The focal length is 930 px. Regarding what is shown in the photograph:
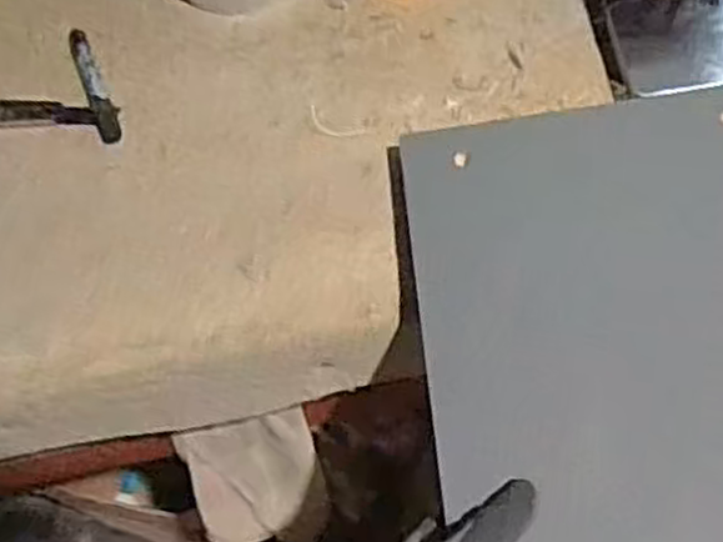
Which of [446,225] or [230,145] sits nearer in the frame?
[446,225]

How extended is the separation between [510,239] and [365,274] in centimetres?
10.5

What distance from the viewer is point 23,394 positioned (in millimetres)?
695

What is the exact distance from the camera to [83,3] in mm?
843

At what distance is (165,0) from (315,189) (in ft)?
0.83

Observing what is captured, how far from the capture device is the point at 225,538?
0.91 m

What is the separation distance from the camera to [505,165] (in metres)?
0.66

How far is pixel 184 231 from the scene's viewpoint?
709mm

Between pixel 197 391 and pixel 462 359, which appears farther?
pixel 197 391

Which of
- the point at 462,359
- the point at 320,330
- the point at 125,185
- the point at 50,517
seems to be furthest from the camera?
the point at 50,517

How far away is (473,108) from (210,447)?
14.16 inches

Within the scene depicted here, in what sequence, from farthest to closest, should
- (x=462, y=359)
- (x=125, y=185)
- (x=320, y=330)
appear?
(x=125, y=185), (x=320, y=330), (x=462, y=359)

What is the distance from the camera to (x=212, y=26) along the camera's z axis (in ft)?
2.69

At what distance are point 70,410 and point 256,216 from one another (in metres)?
0.19

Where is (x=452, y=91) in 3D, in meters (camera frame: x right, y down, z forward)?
(0.072, -0.140, 0.728)

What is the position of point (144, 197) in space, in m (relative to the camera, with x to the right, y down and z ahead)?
(-0.157, -0.054, 0.730)

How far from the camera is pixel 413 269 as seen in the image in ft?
2.05

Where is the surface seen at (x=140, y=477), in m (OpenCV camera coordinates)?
(-0.277, 0.266, 1.269)

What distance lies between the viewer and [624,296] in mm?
639

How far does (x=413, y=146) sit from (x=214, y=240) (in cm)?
15.9

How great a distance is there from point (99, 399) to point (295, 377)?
0.14 meters

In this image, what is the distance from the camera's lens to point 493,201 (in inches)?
25.49

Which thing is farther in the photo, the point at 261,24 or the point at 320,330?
the point at 261,24
